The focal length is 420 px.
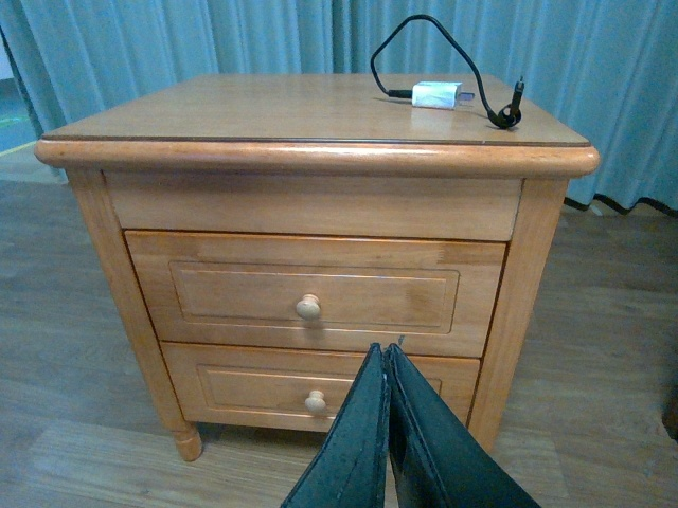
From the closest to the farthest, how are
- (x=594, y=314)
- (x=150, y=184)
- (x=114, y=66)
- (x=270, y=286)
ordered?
(x=150, y=184)
(x=270, y=286)
(x=594, y=314)
(x=114, y=66)

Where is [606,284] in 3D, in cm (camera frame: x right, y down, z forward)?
(64.3, 6.0, 100.8)

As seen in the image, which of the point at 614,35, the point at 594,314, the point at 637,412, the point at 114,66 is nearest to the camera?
the point at 637,412

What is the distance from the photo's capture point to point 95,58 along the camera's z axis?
52.06 inches

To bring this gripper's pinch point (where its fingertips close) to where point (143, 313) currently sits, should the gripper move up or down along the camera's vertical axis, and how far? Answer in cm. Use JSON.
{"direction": "down", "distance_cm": 3.8}

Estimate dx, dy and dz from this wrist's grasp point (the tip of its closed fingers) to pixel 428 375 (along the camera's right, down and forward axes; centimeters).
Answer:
(9.2, 10.8, 37.3)

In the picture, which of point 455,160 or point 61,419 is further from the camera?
point 61,419

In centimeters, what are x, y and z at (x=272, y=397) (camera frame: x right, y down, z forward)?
(-8.3, 17.1, 52.1)

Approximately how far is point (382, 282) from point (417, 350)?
0.10m

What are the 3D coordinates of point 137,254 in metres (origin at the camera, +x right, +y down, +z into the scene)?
(-0.205, -0.005, 0.425)

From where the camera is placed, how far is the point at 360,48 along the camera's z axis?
49.37 inches

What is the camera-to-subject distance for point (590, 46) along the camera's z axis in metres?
1.15

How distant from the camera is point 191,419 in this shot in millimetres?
565

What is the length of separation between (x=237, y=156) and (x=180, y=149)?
1.98 inches

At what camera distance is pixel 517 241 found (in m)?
0.36

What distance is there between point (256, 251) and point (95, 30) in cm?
129.6

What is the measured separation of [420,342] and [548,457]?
0.36 metres

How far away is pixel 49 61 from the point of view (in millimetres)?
1347

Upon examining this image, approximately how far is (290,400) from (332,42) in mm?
1067

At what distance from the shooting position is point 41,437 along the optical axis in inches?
26.48

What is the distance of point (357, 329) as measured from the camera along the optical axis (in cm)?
44.9

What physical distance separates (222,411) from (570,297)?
0.81 m

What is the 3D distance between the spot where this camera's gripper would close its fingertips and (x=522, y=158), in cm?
28.5

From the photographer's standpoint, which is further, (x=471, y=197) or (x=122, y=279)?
(x=122, y=279)

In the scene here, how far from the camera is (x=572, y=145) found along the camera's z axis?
0.33 metres

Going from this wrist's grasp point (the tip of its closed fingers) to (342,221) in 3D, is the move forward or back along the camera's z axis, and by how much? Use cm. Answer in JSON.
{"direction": "forward", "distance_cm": 28.2}

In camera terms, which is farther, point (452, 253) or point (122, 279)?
point (122, 279)
